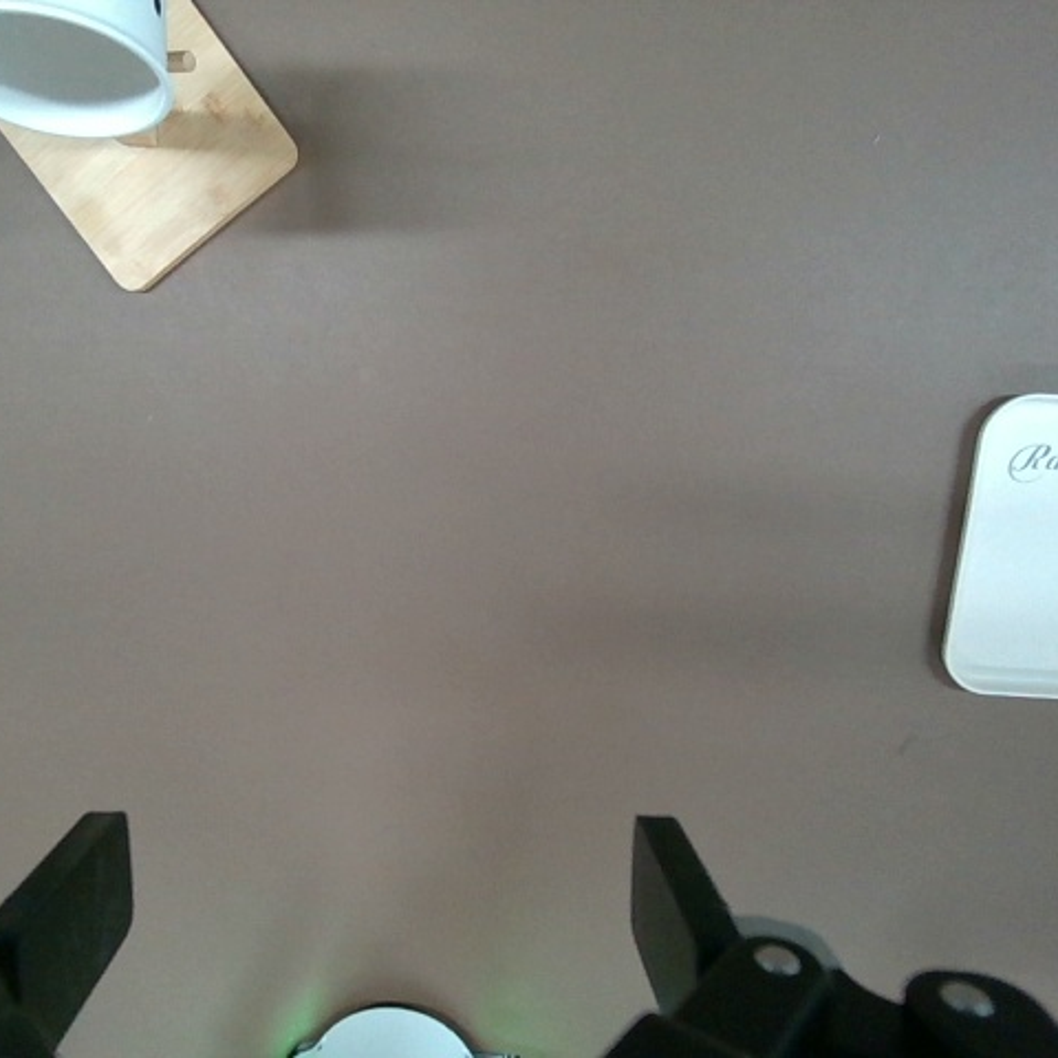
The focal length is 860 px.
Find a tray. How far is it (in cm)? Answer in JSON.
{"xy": [1056, 554], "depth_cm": 61.7}
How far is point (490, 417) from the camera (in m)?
0.624
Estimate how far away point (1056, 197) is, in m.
0.574
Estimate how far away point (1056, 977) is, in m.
0.681
